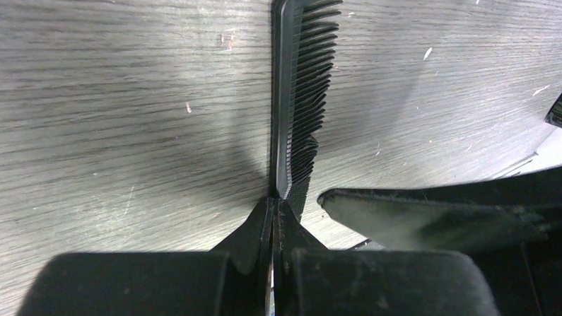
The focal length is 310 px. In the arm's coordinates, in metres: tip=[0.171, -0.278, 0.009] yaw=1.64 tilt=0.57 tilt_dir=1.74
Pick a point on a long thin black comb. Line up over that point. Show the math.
Long thin black comb: at (303, 33)
Where the gripper would land: (267, 200)
Offset right in the picture ~ 0.013 m
Offset up in the picture ~ 0.080 m
Picture right, in the arm's axes = (cos(yaw), sin(yaw)) = (cos(1.64), sin(1.64)) = (-0.069, 0.998)
Picture up, in the arm's axes = (-sin(yaw), cos(yaw)) = (-0.998, -0.069)
Move = offset right * picture right + offset up * picture up = 0.013 * (-0.069, 0.998) + 0.080 * (-0.998, -0.069) = (-0.081, 0.007) m
New position = tip + move = (0.171, -0.278) + (-0.081, 0.007) = (0.090, -0.271) m
Distance to move = sqrt((-0.081)**2 + 0.007**2) = 0.081 m
Lined up before moving (within 0.02 m)? 0.081 >= 0.02, so no
